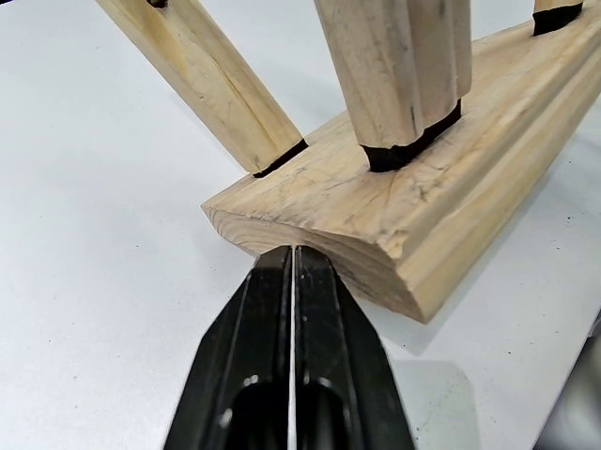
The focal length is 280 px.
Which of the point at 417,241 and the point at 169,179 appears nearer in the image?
the point at 417,241

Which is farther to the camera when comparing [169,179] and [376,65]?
[169,179]

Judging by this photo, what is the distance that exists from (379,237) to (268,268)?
0.030 m

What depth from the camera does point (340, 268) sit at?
0.288ft

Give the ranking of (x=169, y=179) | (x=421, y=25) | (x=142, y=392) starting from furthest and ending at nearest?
1. (x=169, y=179)
2. (x=142, y=392)
3. (x=421, y=25)

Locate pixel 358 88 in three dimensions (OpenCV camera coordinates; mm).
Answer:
(15, -40, 75)

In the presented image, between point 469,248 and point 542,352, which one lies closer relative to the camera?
point 469,248

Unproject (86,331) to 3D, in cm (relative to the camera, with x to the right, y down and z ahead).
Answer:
(-11.2, 4.9, 15.1)

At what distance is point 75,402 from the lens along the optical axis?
13.4 centimetres

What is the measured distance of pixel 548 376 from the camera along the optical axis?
14.4cm

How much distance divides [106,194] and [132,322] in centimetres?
9.7

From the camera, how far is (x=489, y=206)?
80 millimetres

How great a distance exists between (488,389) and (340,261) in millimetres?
119

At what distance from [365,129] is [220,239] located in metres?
0.125

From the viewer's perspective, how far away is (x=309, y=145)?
171 mm

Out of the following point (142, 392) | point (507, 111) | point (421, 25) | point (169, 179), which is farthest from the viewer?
point (169, 179)

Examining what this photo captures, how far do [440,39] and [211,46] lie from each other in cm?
11.3

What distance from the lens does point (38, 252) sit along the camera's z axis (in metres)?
0.173

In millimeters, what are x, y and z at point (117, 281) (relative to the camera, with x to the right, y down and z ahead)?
(-105, 24, 165)

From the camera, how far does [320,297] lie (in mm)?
68

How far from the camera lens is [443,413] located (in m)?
0.135

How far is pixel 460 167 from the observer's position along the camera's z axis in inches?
2.96

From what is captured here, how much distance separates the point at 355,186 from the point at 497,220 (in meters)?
0.042
